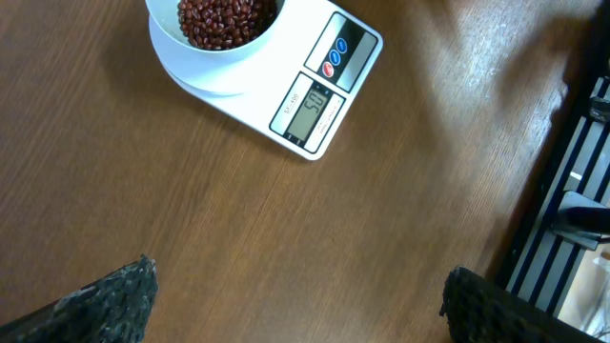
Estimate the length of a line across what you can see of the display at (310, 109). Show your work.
Physical size ≈ 5.1 cm
Endpoints: (295, 137), (319, 94)
Size in the image = √((319 - 295)² + (137 - 94)²) = 49 px
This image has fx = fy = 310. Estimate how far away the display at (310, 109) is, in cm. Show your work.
Depth = focal length × physical size / size in the image = 310 × 5.1 / 49 = 32.3 cm
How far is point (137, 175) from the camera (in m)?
0.329
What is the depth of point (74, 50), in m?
0.335
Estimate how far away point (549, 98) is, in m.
0.343
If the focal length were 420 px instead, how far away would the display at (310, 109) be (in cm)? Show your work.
Depth = focal length × physical size / size in the image = 420 × 5.1 / 49 = 43.7 cm
